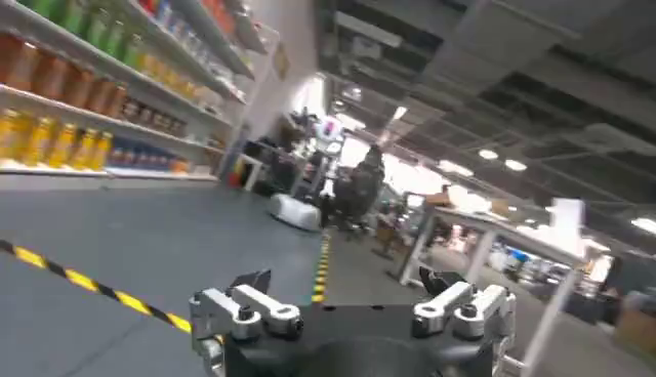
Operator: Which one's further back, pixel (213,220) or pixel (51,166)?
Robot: Pixel (213,220).
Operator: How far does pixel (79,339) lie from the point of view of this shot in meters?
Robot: About 0.84 m.
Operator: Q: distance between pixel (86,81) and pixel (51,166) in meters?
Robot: About 0.47 m.
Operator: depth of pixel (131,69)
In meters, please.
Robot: About 1.96 m.
